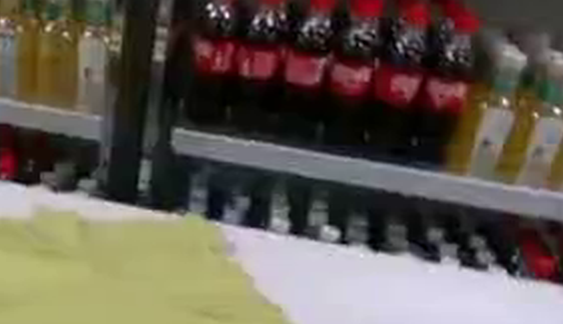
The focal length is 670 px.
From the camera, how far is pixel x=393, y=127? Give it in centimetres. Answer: Approx. 108 centimetres.
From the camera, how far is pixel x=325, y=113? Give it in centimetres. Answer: Approx. 107 centimetres.
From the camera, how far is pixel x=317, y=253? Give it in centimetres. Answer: Approx. 55 centimetres.
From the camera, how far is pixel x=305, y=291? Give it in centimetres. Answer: Approx. 49 centimetres.
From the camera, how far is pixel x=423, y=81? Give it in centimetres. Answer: Approx. 106 centimetres.
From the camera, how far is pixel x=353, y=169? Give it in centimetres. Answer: Approx. 105 centimetres.
